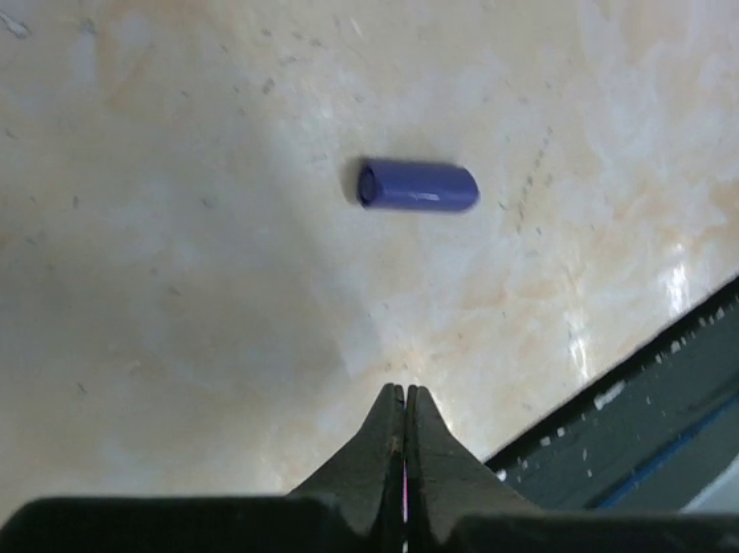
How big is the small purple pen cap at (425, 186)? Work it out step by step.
True size ≈ 3.2 cm
Edge pixels: (357, 181), (476, 190)
Apparent size = √((476 - 357)² + (190 - 181)²) = 119 px
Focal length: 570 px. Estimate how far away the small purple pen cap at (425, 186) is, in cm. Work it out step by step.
Depth = focal length × true size / apparent size = 570 × 3.2 / 119 = 15.3 cm
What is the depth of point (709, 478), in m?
0.312
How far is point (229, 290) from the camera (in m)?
0.139
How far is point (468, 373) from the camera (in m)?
0.193
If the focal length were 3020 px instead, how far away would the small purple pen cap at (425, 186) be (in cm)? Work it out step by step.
Depth = focal length × true size / apparent size = 3020 × 3.2 / 119 = 81.2 cm
